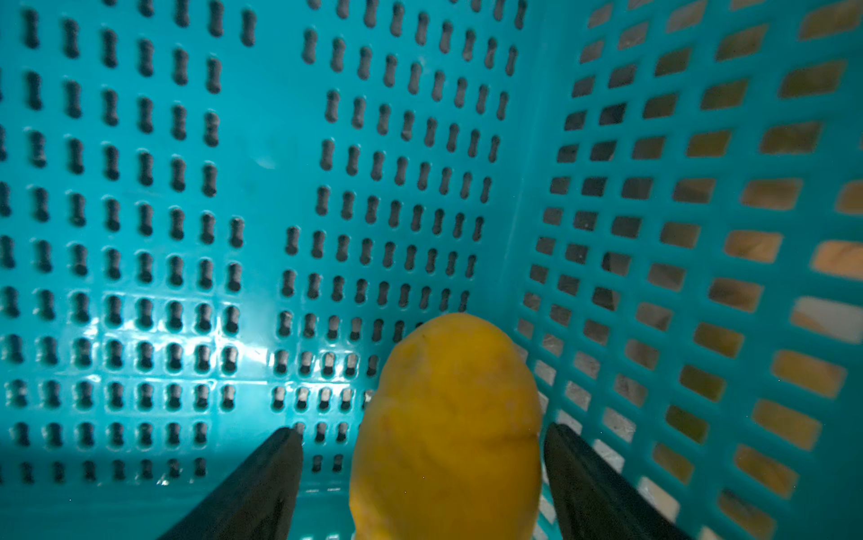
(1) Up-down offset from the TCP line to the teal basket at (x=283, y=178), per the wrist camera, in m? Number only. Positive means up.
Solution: 0.067
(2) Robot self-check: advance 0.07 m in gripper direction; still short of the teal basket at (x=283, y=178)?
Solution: no
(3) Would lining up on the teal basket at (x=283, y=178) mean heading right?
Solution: no
